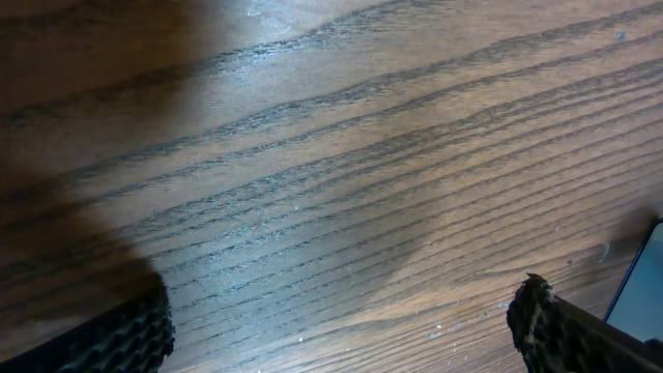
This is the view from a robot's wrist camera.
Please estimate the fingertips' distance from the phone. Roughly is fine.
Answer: 257 millimeters
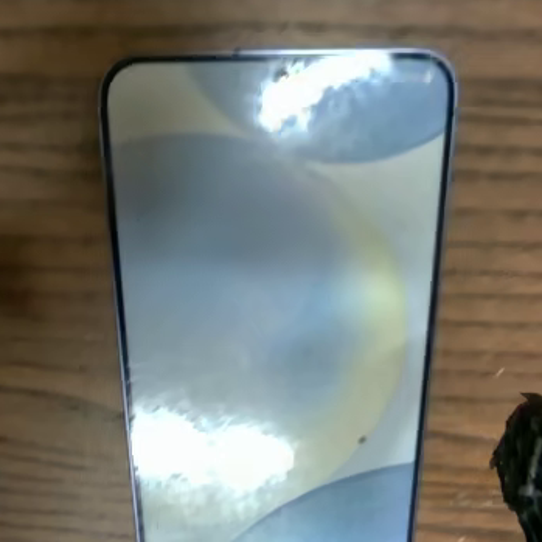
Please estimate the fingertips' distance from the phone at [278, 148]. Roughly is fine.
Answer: 63 millimeters
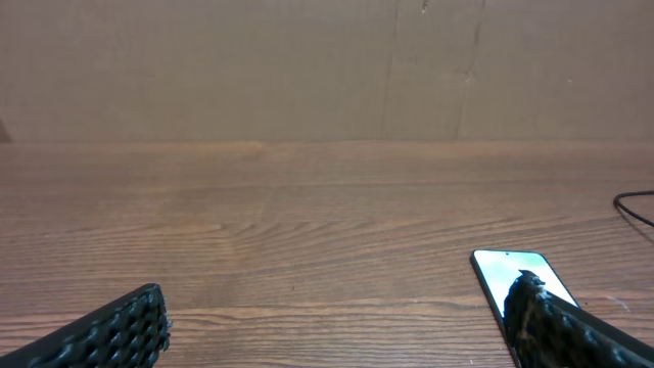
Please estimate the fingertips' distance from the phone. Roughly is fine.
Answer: 295 millimeters
